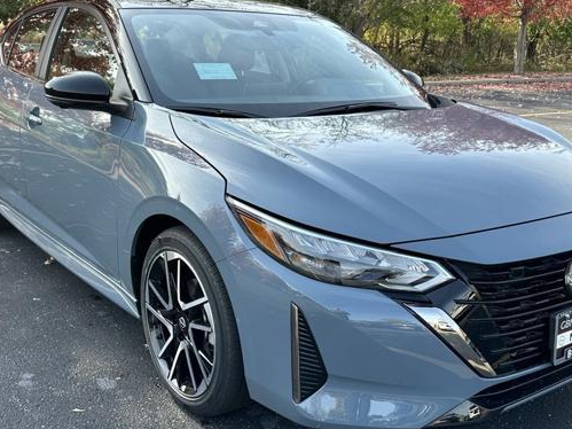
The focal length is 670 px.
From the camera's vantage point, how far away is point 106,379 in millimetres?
2988

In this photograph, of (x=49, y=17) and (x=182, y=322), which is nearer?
(x=182, y=322)

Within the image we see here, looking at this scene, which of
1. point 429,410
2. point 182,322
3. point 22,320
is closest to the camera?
point 429,410

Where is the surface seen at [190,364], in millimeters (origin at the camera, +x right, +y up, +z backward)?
(-379, -595, -2665)

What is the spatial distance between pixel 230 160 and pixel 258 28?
1426mm

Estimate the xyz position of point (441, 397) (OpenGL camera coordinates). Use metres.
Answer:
(0.49, -0.57, -2.09)

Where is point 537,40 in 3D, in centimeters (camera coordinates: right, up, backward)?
(1082, 748, -2910)

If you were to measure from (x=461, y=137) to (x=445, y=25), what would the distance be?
24.0m

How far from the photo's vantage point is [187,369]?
2.71 meters

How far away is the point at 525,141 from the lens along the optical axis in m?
2.96

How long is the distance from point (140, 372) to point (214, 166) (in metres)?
1.16

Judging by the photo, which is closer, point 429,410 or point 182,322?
point 429,410

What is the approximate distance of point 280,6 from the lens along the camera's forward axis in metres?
4.10

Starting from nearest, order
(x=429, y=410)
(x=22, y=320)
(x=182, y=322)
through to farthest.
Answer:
(x=429, y=410) < (x=182, y=322) < (x=22, y=320)

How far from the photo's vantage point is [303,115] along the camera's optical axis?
299 cm

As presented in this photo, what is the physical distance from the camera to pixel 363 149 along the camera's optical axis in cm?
260

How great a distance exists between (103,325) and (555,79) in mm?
19368

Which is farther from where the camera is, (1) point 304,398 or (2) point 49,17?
(2) point 49,17

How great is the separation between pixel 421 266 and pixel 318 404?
554 mm

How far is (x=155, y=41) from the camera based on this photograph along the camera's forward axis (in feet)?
10.5

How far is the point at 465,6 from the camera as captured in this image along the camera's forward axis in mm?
21161

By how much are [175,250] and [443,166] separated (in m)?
1.05

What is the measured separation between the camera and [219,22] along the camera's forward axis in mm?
3511
